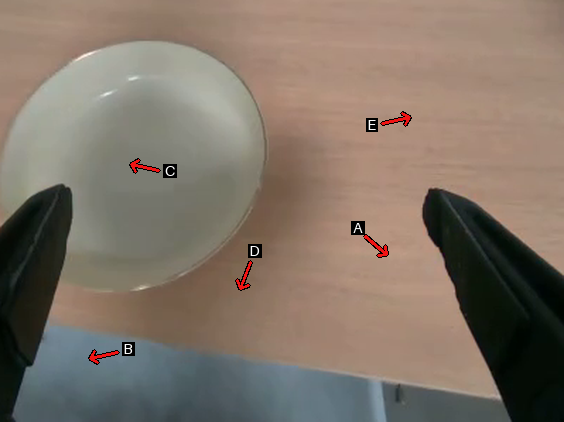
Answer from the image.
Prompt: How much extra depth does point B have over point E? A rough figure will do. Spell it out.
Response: sixty-nine centimetres

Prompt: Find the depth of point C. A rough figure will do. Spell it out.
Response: twenty-five centimetres

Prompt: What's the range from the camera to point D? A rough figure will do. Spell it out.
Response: twenty-three centimetres

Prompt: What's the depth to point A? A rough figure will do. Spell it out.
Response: twenty-four centimetres

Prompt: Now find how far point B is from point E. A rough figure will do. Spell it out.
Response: ninety-two centimetres

